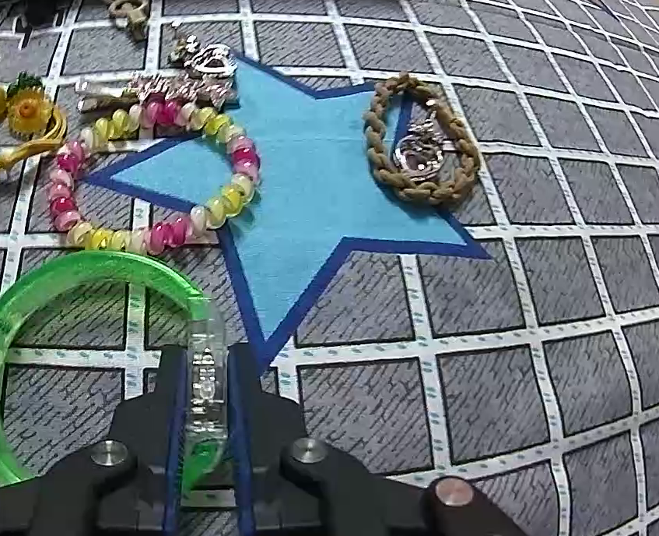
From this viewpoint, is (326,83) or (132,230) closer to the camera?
(132,230)

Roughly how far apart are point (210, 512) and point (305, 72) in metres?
0.167

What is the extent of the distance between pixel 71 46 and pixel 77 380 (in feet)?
0.496

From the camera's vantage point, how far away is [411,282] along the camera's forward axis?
0.506ft

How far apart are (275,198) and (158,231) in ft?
0.137

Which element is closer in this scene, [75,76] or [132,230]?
[132,230]

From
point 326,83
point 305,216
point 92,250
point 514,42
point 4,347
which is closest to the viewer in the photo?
point 4,347

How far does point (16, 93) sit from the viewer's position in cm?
14.7

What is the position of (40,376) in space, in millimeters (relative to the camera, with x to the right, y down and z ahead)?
(-80, 33, 116)

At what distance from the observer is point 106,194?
14.6cm

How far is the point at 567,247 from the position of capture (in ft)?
0.577

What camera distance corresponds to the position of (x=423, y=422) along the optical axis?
0.135m

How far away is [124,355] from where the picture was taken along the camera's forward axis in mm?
126

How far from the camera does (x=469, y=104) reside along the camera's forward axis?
0.658 feet

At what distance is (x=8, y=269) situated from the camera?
5.00 inches

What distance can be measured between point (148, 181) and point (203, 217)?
3.0cm

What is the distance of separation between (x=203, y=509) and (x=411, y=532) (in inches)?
2.57

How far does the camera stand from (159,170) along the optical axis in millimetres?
155

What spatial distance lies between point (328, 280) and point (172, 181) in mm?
62

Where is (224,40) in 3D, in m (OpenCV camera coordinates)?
(-0.043, -0.101, 0.193)

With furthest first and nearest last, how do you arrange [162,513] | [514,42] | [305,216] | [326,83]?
[514,42], [326,83], [305,216], [162,513]

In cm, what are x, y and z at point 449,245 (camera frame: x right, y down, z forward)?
(4.2, -0.7, 16.4)
